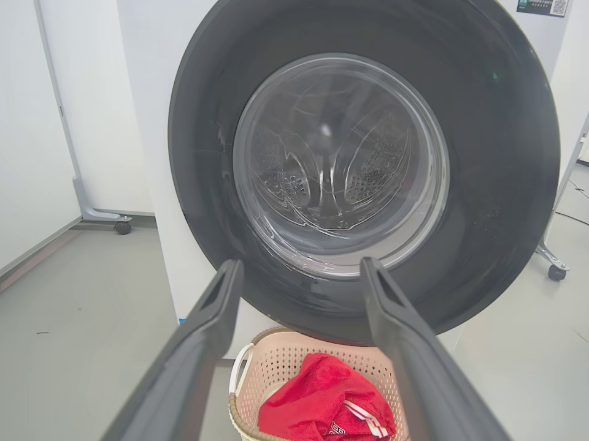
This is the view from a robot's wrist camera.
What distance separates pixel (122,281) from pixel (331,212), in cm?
It's about 65.9cm.
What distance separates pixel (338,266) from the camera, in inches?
Approximately 18.8in.
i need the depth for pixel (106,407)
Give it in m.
0.502m or so.
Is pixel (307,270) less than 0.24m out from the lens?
Nope.
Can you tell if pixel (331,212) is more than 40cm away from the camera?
Yep.
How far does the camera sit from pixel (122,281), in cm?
Somewhere near 83.4cm.
